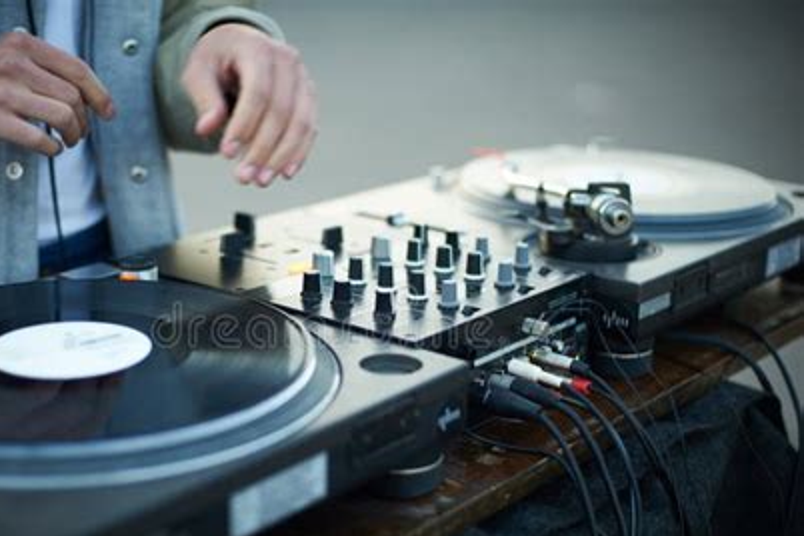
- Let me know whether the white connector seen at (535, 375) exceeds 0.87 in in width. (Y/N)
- N.
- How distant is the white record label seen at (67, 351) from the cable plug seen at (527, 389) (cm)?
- ~33.4 cm.
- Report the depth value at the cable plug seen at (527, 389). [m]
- ~1.130 m.
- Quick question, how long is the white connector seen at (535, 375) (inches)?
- ~1.8 in.
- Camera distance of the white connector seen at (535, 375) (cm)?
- ~113.9 cm.
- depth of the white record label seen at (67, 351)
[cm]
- ~99.6 cm.
